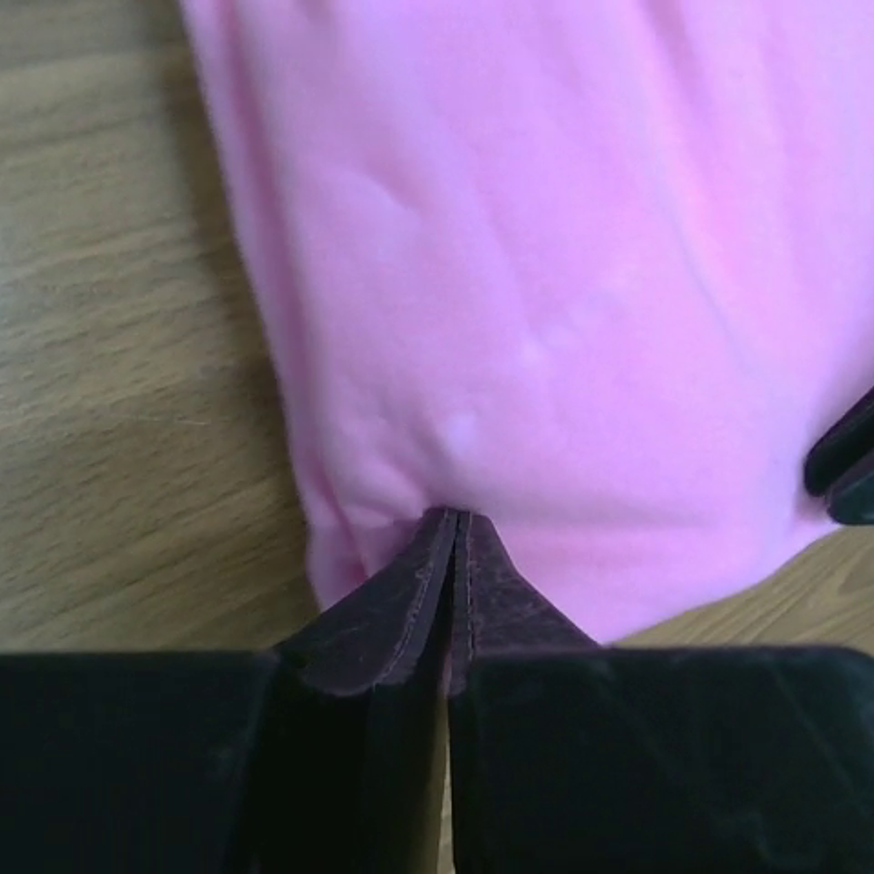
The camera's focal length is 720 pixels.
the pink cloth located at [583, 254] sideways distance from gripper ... 3 cm right.
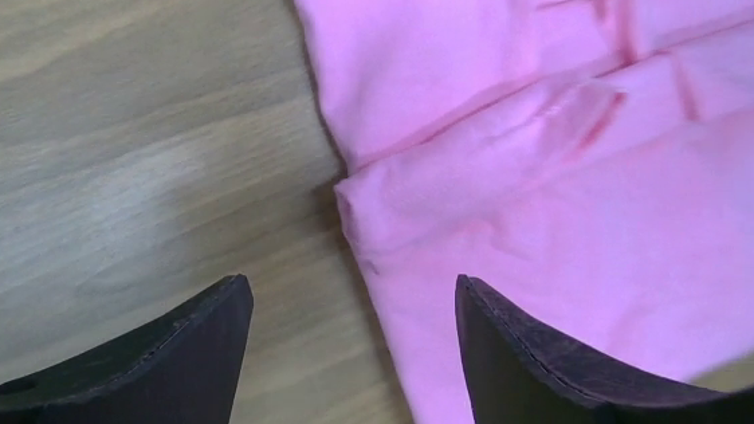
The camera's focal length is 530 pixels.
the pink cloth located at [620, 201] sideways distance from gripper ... 12 cm right.
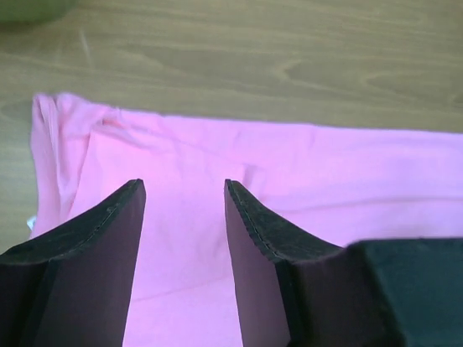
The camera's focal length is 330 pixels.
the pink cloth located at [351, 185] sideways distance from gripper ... 18 cm right.
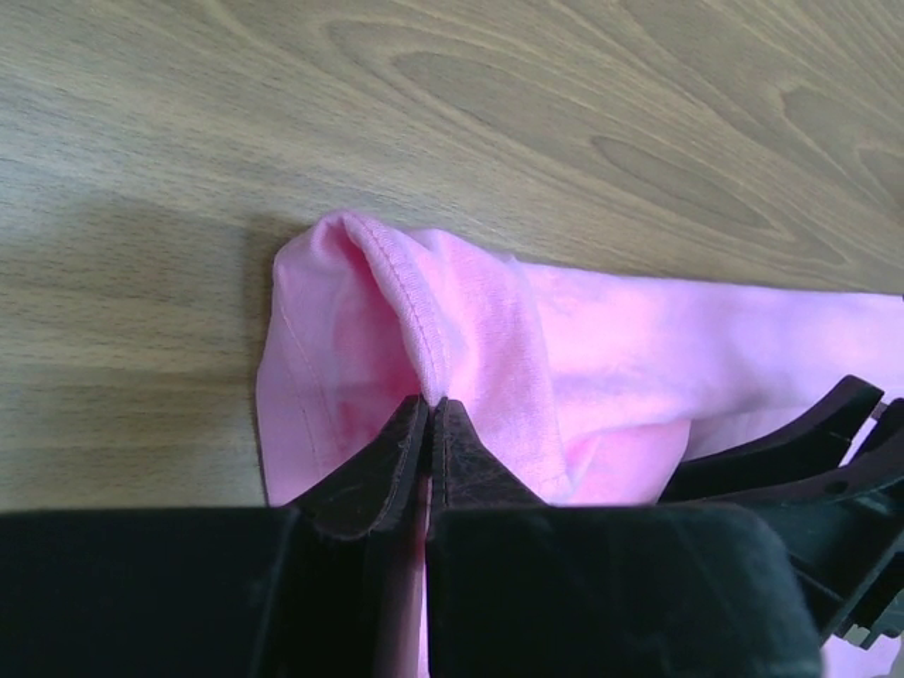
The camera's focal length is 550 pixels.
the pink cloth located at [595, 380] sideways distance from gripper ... 6 cm right.
